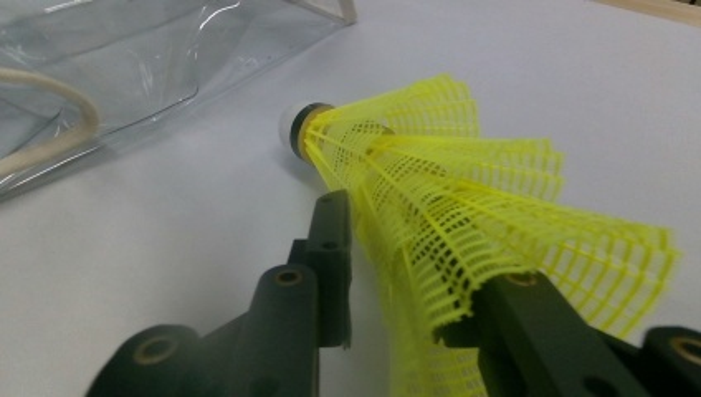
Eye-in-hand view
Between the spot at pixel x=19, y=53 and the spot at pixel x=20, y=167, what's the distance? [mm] 145
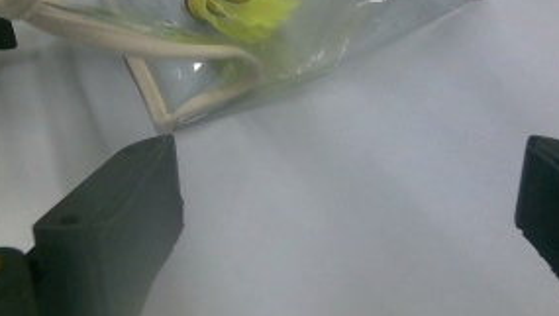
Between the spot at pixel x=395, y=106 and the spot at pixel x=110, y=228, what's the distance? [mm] 206
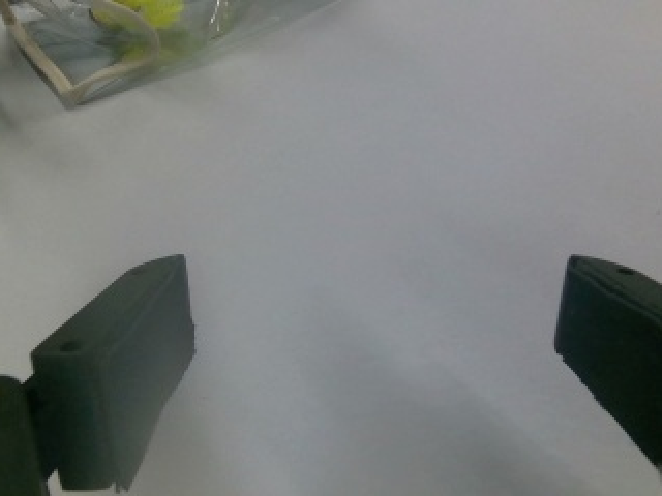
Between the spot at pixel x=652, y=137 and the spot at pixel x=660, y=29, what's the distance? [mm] 109
